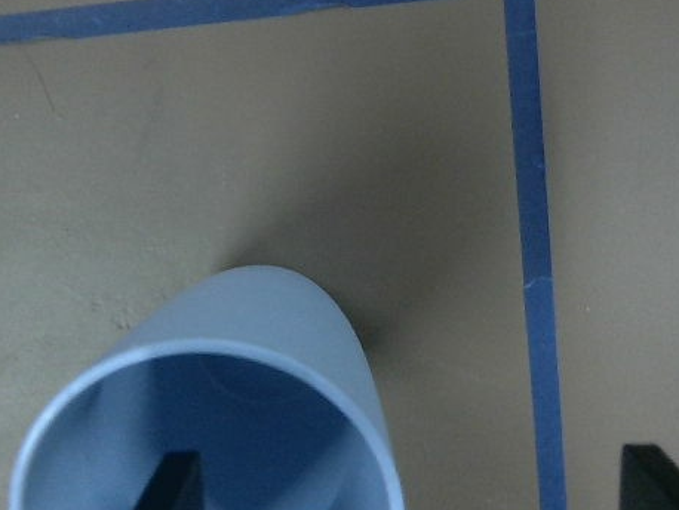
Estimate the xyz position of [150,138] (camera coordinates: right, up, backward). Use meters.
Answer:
(-0.062, 0.038, -0.226)

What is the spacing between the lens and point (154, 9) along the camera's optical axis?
8.50 inches

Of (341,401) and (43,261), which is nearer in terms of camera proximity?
(341,401)

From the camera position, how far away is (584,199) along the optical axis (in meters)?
0.229

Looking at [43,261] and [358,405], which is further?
[43,261]

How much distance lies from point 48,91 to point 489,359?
0.174m

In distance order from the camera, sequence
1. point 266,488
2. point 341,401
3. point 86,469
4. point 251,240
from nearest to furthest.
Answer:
point 341,401, point 86,469, point 266,488, point 251,240

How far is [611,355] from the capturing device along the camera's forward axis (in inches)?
9.55

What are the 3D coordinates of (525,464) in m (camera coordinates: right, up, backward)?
(0.068, -0.076, -0.253)

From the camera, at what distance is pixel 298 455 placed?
222 millimetres

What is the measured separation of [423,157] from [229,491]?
0.392 feet

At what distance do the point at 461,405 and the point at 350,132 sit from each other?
0.104m

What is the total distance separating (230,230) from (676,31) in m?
0.160

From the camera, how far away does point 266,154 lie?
0.227m

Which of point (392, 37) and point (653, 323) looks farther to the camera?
point (653, 323)

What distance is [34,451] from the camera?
0.449ft

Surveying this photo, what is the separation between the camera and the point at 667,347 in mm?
242

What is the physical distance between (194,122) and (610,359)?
16.5 cm

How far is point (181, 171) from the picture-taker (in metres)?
0.228

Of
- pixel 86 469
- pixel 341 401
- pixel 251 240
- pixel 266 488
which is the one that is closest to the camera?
pixel 341 401

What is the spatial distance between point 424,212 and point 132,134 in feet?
0.327

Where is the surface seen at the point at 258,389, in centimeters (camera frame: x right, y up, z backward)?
(-2.8, -4.7, -24.5)

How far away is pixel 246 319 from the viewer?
151 mm
